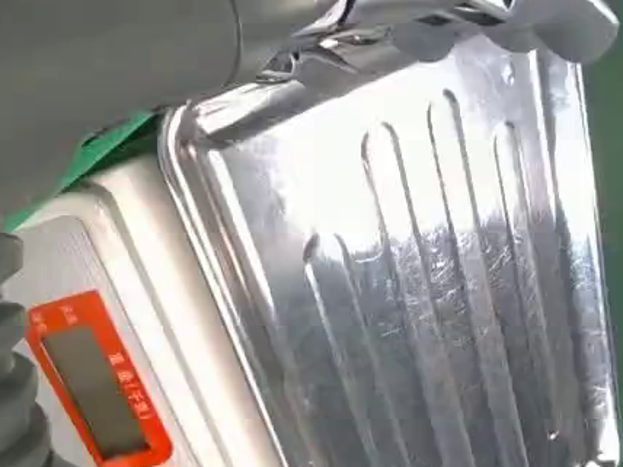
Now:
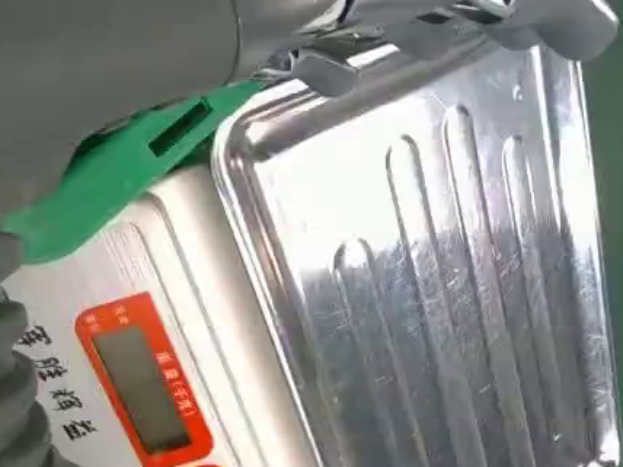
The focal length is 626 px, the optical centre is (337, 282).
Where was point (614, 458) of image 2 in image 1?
[614, 458]
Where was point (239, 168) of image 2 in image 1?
[191, 157]
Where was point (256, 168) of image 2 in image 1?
[212, 156]
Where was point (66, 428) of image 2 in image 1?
hidden
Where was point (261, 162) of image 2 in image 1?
[217, 150]
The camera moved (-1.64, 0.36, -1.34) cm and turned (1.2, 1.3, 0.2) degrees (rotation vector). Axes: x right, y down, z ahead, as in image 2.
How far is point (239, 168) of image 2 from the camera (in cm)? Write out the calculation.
Match in image 1: (191, 157)
Lens distortion: small
With the camera's turn undone = (191, 157) rotated by (-1.2, -1.3, -0.2) degrees = (176, 170)
Parallax in x = 176 − 239 = -63 px
Pixels from centre = 176 − 337 = -161 px
Depth = (focal length × move right − pixels from centre × move ahead) / parallax = (626 × (-1.64) − (-161) × (-1.34)) / (-63) = (-1026.64 − 215.74) / (-63) = -1242.38 / (-63) = 19.7 cm
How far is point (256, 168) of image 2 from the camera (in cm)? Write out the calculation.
Match in image 1: (212, 156)
Lens distortion: small
With the camera's turn undone = (212, 156) rotated by (-1.2, -1.3, -0.2) degrees = (197, 169)
Parallax in x = 197 − 256 = -59 px
Pixels from centre = 197 − 337 = -140 px
Depth = (focal length × move right − pixels from centre × move ahead) / parallax = (626 × (-1.64) − (-140) × (-1.34)) / (-59) = (-1026.64 − 187.6) / (-59) = -1214.24 / (-59) = 20.6 cm
